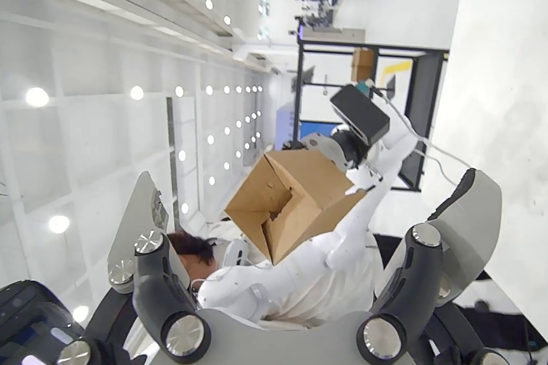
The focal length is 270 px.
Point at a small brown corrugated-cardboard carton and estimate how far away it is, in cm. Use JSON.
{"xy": [295, 178], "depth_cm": 26.4}
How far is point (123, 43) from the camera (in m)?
3.921
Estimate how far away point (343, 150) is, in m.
0.367
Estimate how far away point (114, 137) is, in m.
3.931
